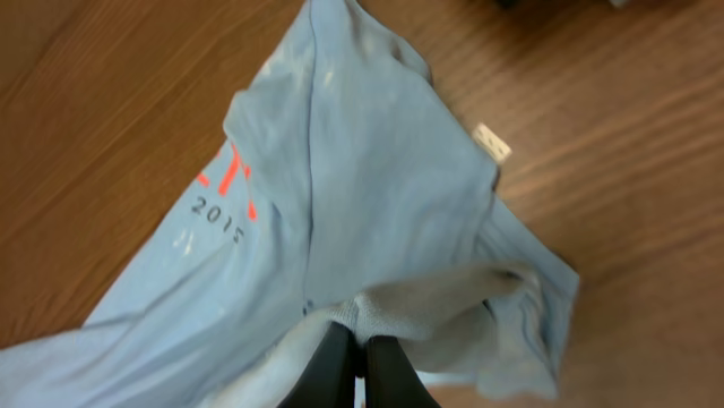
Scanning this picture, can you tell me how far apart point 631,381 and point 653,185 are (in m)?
0.11

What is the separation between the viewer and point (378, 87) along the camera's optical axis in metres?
0.23

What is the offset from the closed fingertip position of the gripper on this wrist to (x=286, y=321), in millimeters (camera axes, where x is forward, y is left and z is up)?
(185, 55, -56)

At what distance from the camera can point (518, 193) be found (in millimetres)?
226

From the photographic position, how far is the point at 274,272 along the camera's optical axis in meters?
0.28

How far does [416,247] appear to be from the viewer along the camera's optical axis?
0.23 m

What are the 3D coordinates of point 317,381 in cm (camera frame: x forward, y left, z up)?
(6.1, 0.7, -3.0)

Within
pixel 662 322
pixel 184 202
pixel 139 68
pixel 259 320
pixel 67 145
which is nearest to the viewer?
pixel 662 322

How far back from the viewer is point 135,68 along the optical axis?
1.160 ft

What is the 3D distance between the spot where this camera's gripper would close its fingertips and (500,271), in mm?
131

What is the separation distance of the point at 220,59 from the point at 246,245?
0.531ft

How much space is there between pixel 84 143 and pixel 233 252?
0.22 meters

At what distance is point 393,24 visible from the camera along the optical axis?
259 mm

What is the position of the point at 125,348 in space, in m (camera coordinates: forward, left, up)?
(0.333, 0.214, -0.134)

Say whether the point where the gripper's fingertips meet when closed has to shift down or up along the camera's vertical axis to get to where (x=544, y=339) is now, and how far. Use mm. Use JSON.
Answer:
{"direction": "down", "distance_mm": 43}

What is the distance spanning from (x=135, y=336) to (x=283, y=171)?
225 millimetres

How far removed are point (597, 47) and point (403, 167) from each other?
0.13 meters

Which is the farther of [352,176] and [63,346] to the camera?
[63,346]

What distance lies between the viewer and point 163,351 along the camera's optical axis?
323mm

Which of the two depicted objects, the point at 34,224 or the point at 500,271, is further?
the point at 34,224

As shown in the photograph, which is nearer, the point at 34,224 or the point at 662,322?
the point at 662,322

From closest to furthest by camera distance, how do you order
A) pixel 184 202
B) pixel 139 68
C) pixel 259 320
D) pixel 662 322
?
pixel 662 322, pixel 259 320, pixel 184 202, pixel 139 68

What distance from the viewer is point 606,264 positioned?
0.682ft

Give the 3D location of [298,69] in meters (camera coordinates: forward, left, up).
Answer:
(0.256, 0.042, 0.093)

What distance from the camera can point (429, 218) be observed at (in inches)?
8.75

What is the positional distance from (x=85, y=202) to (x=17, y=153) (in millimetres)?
134

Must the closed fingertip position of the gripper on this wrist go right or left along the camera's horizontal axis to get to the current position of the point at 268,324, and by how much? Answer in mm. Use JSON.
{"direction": "left", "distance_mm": 71}
